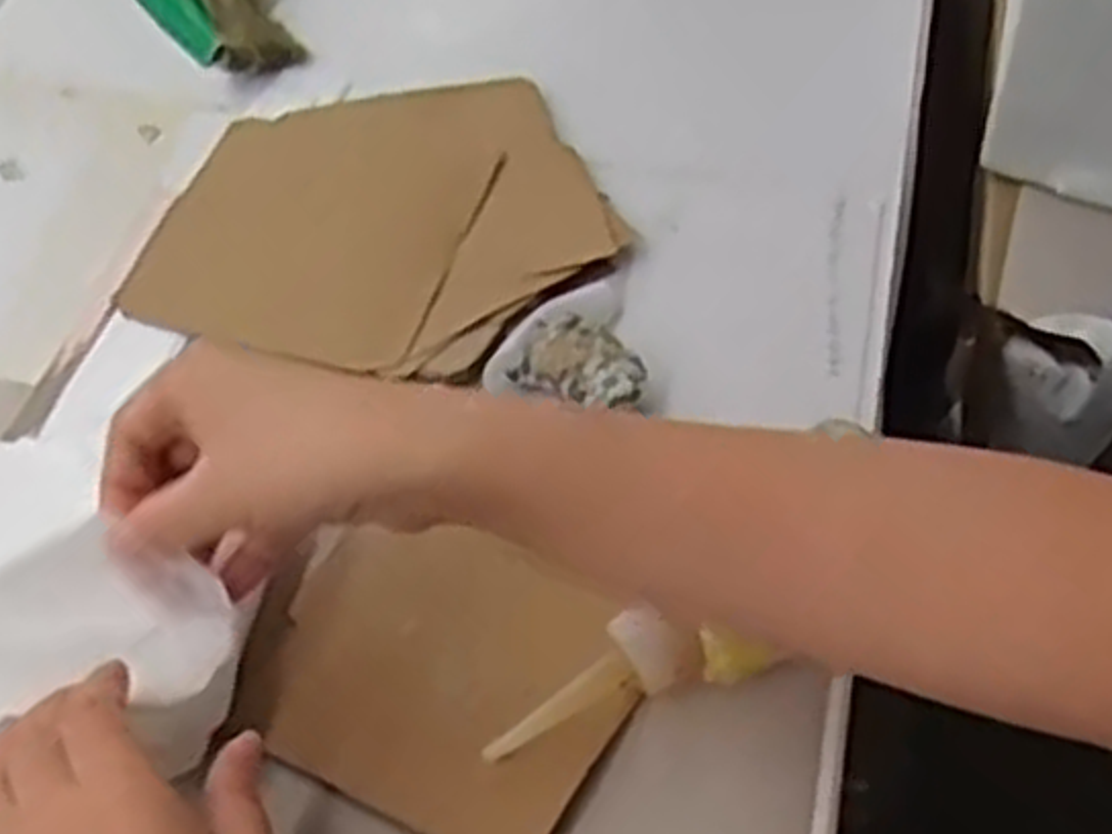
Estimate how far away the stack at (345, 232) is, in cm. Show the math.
Edges: (115, 302), (627, 228)
True size ~ 23.2 cm
Apparent size = sqrt((627 - 115)**2 + (302 - 228)**2) = 517 px
Focal length ~ 1420 px
Distance from the camera = focal length * true size / apparent size = 1420 * 23.2 / 517 = 63.7 cm
